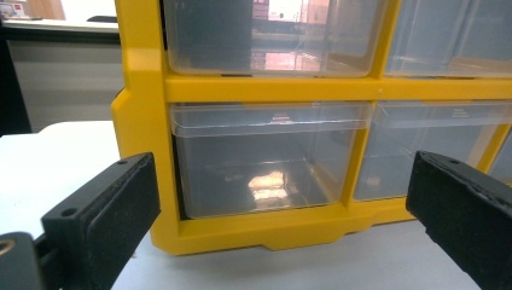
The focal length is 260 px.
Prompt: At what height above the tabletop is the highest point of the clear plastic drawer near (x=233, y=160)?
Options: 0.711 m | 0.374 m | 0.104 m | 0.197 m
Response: 0.104 m

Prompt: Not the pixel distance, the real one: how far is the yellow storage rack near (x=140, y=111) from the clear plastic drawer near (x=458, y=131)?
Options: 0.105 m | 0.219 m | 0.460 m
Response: 0.219 m

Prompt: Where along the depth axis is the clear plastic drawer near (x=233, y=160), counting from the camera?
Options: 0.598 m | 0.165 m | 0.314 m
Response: 0.165 m

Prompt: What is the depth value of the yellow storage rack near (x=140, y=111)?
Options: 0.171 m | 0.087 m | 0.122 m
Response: 0.122 m

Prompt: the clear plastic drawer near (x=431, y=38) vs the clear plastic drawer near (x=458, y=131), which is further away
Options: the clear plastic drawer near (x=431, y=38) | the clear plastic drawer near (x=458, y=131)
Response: the clear plastic drawer near (x=458, y=131)

